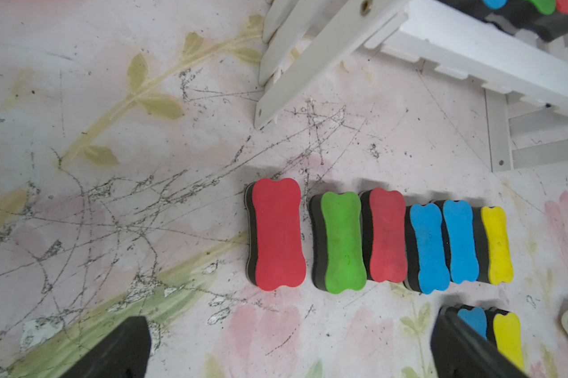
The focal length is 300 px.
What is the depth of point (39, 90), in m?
0.184
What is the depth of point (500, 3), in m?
0.131
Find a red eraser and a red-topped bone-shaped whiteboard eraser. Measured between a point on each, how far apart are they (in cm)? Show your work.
Red eraser: at (384, 246), depth ~ 24.6 cm
Red-topped bone-shaped whiteboard eraser: at (274, 198), depth ~ 21.3 cm
Difference in the image plane ~ 9.7 cm
Depth difference = 24.6 - 21.3 = 3.3 cm
Total distance = sqrt(difference in the image plane**2 + depth difference**2) = sqrt(9.7**2 + 3.3**2) = 10.2 cm
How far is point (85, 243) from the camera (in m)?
0.181
